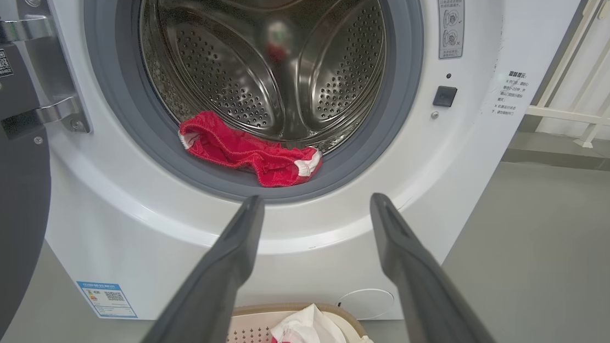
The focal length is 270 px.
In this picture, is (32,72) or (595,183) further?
(595,183)

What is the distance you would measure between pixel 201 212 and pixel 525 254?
89.7 cm

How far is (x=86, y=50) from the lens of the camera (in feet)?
0.840

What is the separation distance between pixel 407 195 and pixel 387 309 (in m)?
0.238

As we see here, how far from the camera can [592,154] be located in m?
1.195

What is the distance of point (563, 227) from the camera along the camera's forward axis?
884 mm

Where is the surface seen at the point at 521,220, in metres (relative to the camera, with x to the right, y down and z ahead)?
(0.754, 0.172, 0.872)

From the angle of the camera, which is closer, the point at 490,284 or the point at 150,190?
the point at 150,190

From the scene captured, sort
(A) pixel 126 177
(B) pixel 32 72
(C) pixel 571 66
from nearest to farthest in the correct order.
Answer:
(B) pixel 32 72, (A) pixel 126 177, (C) pixel 571 66

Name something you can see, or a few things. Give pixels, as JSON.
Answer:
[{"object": "washing machine door", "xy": [3, 186]}]

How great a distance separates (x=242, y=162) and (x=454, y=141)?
0.253m

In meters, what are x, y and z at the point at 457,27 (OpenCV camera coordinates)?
(0.141, -0.134, 0.238)

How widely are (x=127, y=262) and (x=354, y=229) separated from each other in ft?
1.081

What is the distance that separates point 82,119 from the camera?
0.945ft

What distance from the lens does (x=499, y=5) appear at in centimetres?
22.0

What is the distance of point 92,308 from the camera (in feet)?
1.463

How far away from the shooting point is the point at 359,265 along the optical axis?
390 mm

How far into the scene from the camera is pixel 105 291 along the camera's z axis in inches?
16.54
